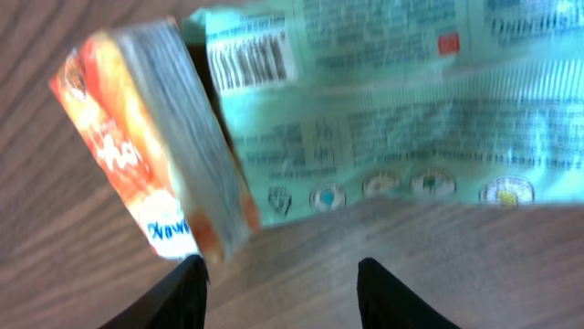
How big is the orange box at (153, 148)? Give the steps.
True size: about 6.7 cm
Opposite edges: (102, 31), (198, 251)
Size in the image = sqrt((198 - 102)^2 + (251 - 31)^2) = 240 px
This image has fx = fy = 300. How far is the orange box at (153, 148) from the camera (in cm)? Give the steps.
Distance from the camera = focal length * true size / size in the image = 300 * 6.7 / 240 = 8.4 cm
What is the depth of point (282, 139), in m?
0.090
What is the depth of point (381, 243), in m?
0.130
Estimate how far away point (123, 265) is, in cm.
15.5
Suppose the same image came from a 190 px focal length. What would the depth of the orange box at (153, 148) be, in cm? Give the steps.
Distance from the camera = focal length * true size / size in the image = 190 * 6.7 / 240 = 5.3 cm
